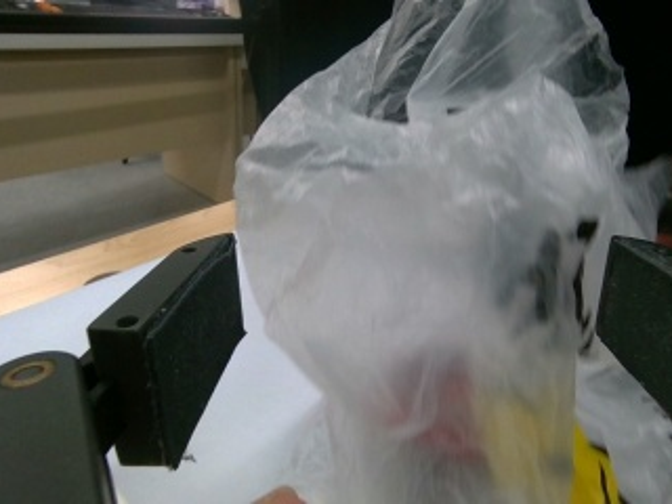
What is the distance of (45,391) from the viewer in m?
0.061

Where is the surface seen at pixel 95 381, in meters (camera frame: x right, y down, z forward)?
(-0.036, 0.019, 0.071)

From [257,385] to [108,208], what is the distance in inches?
72.48

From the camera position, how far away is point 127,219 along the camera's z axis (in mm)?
1866

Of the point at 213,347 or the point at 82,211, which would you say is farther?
the point at 82,211

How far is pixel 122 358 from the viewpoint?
70mm

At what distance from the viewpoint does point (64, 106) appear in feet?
4.789

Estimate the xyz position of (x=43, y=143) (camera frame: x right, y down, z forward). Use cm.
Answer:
(-88.6, -32.9, 145.7)

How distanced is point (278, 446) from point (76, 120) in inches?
60.48

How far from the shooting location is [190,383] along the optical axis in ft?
0.268

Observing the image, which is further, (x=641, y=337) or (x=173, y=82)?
(x=173, y=82)

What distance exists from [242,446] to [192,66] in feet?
5.502

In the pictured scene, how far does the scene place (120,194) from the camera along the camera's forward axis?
2.048 m

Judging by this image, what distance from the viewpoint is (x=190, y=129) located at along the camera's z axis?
1784 mm

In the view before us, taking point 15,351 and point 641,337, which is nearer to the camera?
point 641,337

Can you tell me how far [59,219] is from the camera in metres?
1.824

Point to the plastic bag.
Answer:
(423, 261)

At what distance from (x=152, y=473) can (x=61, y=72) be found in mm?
1505
